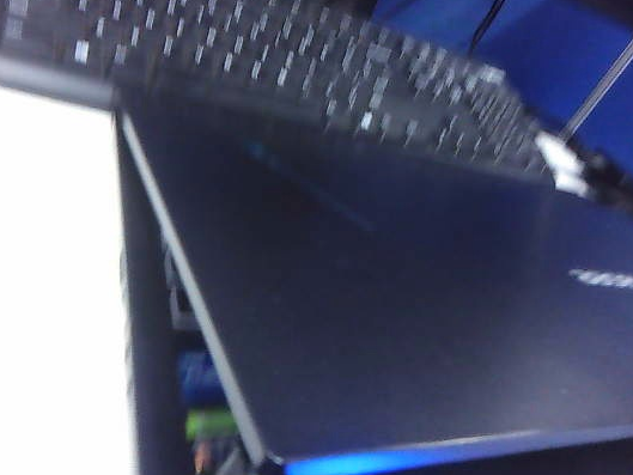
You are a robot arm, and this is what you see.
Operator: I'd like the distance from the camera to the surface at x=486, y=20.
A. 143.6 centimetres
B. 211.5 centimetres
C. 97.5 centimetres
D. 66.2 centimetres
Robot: D
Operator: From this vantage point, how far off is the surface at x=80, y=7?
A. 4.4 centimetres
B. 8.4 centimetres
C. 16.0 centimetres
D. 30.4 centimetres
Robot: D
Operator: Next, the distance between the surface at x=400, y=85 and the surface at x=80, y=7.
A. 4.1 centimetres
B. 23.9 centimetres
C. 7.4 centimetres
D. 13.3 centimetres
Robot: B
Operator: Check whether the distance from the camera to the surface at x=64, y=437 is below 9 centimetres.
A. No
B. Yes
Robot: A
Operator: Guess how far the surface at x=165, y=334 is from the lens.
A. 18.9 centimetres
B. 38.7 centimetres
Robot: A
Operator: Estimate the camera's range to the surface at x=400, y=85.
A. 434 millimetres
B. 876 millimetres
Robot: A
